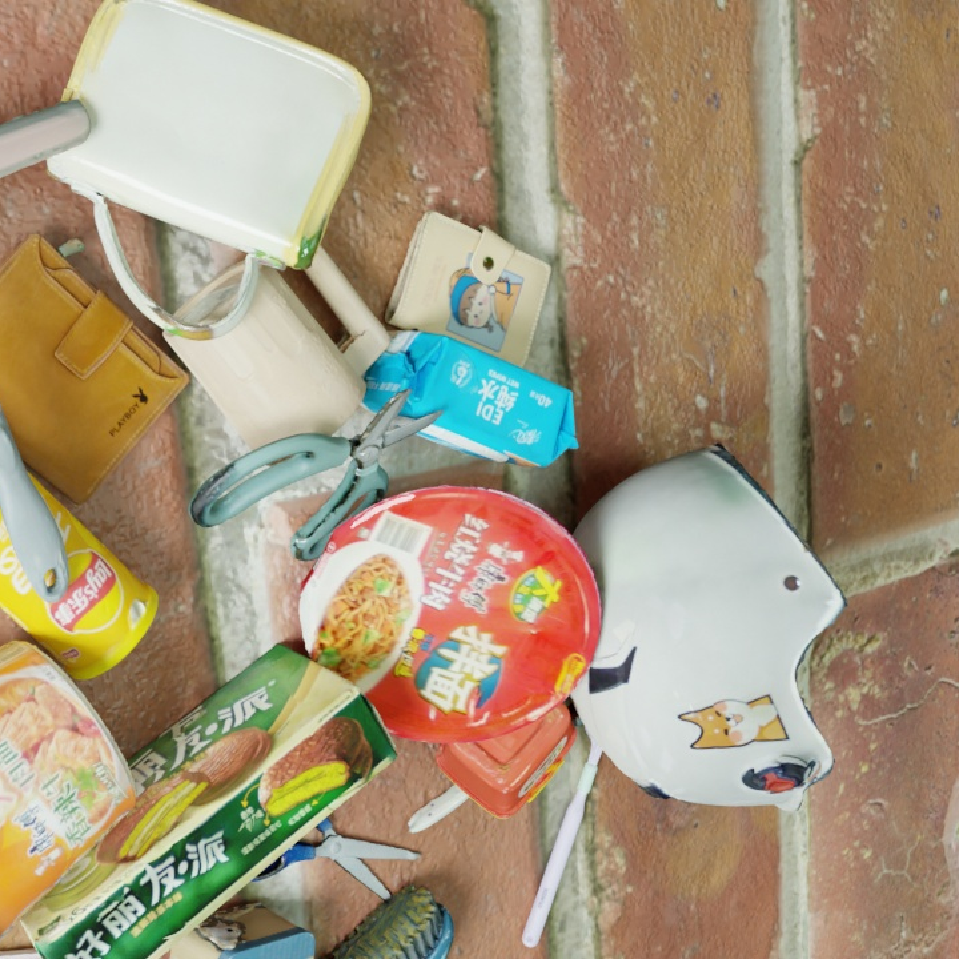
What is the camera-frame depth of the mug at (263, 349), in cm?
76.1
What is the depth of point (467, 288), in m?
0.839
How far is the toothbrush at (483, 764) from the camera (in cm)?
92.7
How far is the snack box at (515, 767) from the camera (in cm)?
87.1
